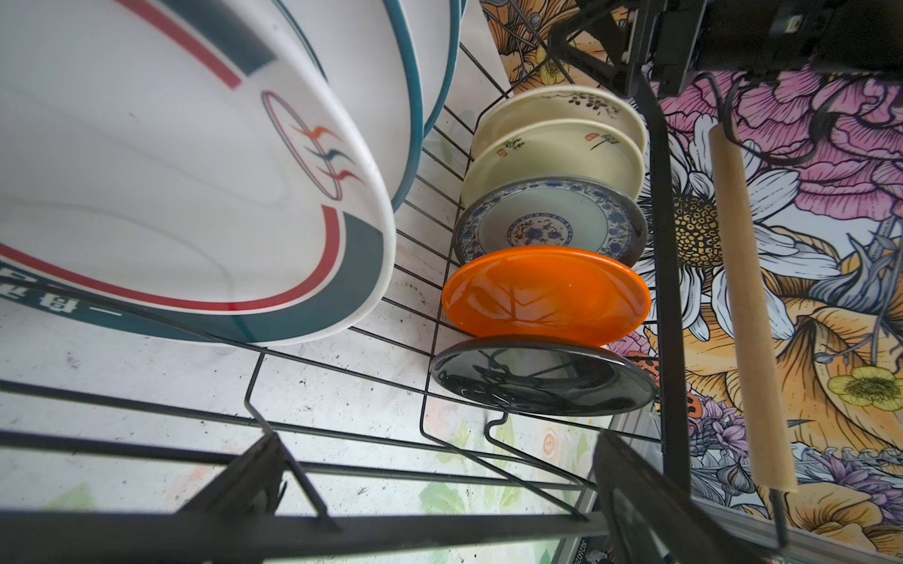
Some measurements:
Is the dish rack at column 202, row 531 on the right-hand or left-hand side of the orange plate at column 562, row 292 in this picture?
left

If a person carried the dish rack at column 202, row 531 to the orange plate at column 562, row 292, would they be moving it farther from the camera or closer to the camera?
farther

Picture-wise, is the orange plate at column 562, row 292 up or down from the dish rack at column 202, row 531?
up

